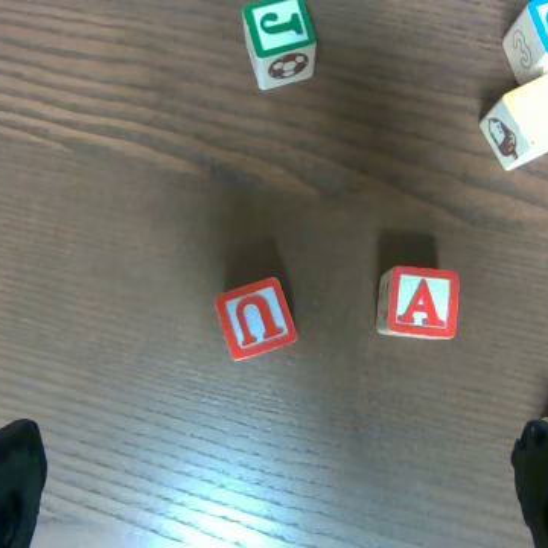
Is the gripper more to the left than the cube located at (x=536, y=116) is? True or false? True
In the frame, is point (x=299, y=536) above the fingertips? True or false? False
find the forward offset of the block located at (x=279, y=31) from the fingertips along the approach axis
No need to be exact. 19 centimetres
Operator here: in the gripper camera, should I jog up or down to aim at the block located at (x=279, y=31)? Up
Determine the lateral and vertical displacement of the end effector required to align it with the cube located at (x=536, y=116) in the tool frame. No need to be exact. Right 12 centimetres, up 4 centimetres
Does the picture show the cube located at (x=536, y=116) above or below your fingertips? Above
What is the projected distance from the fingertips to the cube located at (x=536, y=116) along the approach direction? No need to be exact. 17 centimetres
